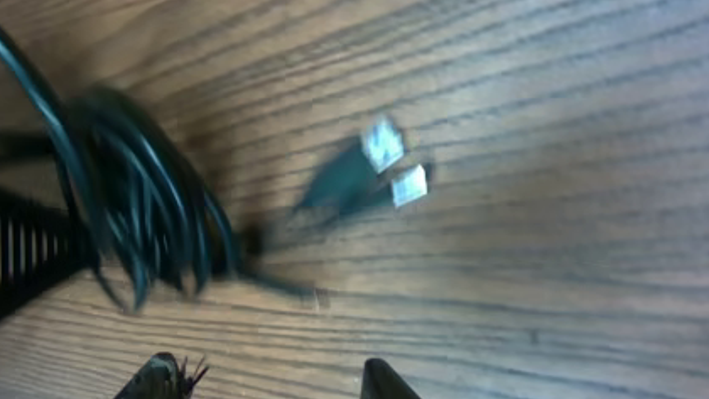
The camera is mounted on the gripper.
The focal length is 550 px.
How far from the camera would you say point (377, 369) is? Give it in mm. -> 88 millimetres
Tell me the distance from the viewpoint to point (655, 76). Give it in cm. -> 17.3 centimetres
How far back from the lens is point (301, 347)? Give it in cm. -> 22.6 centimetres
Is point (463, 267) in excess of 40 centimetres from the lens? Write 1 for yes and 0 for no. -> 0
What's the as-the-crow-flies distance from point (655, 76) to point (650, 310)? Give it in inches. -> 2.8 inches
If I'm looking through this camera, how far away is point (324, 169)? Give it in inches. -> 8.4 inches
